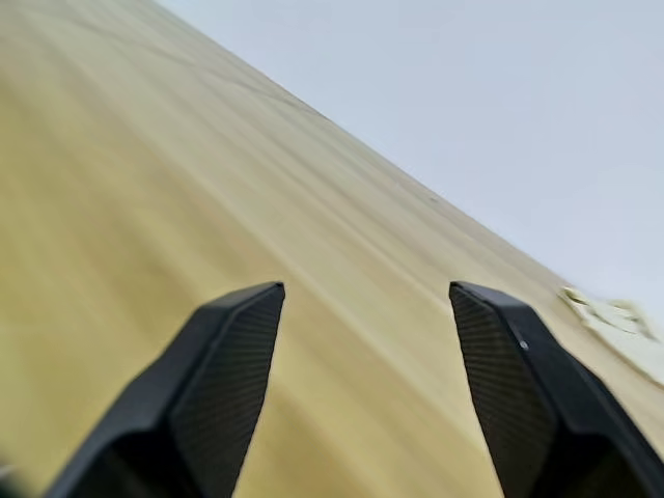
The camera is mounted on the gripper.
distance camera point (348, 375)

17.5 centimetres.

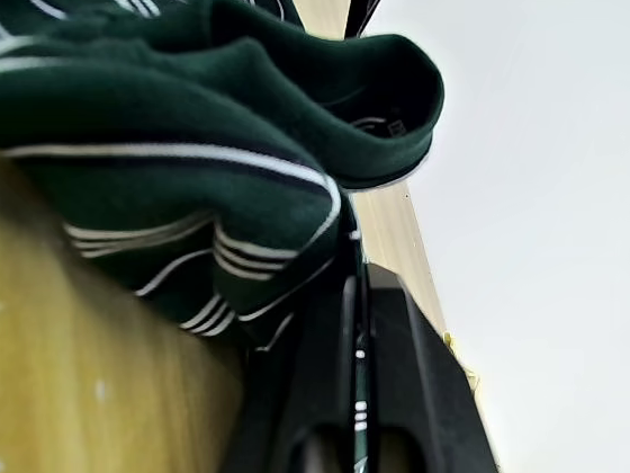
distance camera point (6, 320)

7.2 centimetres.

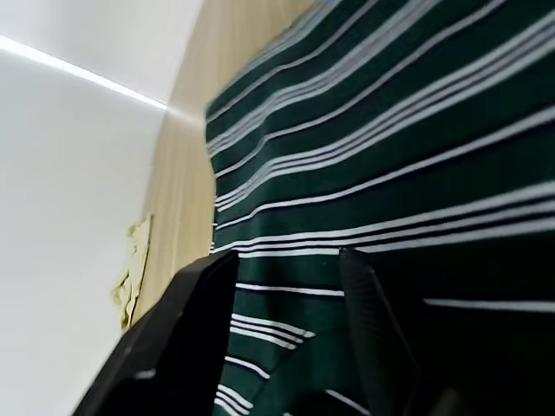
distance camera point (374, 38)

12.0 centimetres.

